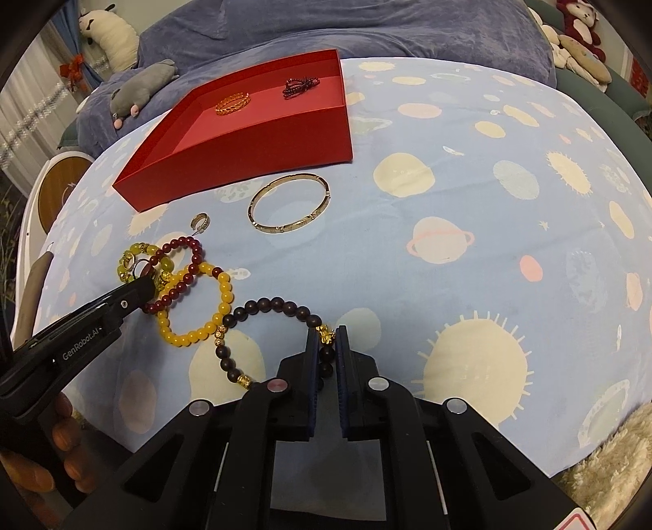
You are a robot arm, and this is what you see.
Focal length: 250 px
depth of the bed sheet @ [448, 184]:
16.2 centimetres.
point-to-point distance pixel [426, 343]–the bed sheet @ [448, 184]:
11.7 centimetres.
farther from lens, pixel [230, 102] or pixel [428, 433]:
Pixel [230, 102].
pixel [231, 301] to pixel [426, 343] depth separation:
3.0 centimetres.
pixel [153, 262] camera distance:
16.7 centimetres.
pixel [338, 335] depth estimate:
11.3 centimetres.
